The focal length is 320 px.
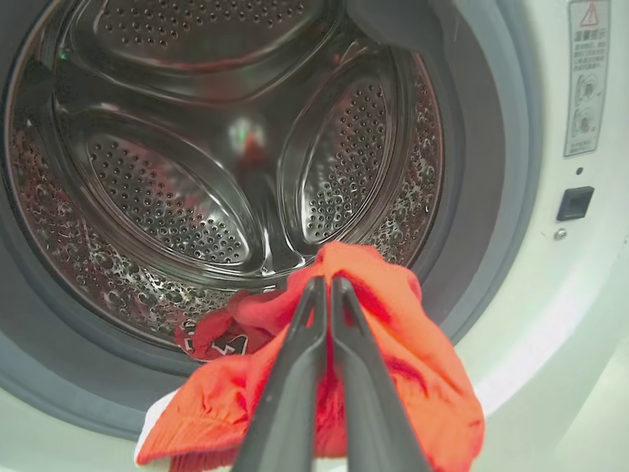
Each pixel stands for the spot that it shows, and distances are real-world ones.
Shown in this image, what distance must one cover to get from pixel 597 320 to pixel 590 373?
68 mm

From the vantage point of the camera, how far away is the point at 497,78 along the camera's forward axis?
135 millimetres

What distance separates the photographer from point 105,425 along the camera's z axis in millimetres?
203

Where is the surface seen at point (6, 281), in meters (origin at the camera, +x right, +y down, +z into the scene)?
(-0.165, 0.025, 0.170)

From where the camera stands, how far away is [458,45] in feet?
0.442

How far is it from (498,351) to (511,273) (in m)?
0.071

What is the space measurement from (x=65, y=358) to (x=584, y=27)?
31.1cm

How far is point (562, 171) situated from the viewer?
0.174 m

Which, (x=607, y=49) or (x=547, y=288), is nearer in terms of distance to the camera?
(x=607, y=49)

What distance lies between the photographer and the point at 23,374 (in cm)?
16.9

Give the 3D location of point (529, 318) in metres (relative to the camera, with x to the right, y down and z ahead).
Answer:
(0.155, 0.060, 0.229)

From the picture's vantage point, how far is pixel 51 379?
0.575ft

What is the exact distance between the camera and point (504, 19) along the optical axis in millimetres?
121

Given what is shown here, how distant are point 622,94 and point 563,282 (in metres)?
0.124

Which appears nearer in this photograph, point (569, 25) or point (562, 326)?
point (569, 25)

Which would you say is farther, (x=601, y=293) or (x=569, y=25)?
(x=601, y=293)

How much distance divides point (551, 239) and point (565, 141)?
64 millimetres

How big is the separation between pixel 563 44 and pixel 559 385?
0.250m

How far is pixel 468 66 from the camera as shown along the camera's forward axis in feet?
0.459

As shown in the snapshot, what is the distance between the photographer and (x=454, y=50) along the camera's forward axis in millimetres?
138

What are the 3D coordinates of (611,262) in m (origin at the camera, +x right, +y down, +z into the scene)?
(0.187, 0.017, 0.193)
